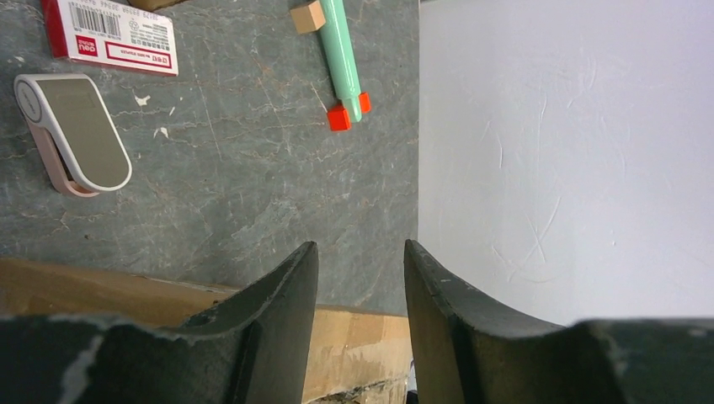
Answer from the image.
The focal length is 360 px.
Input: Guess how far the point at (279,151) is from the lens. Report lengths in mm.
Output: About 377 millimeters.
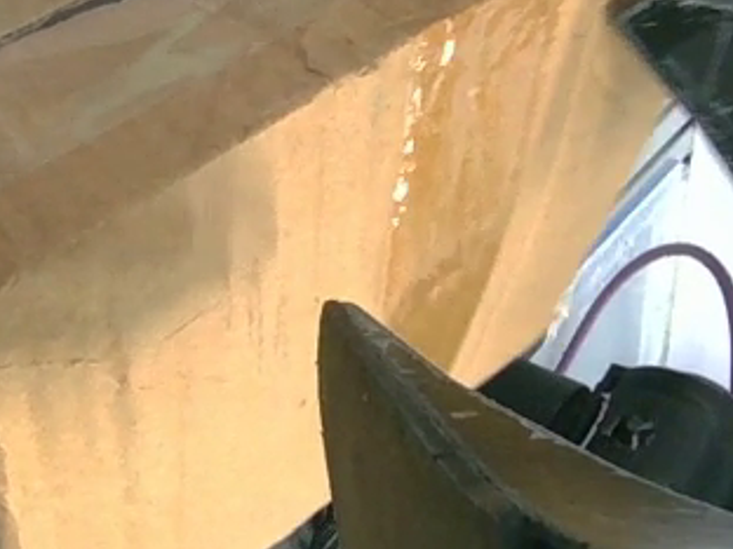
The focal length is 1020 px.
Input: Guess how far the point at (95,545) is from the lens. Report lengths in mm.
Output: About 182 millimeters.
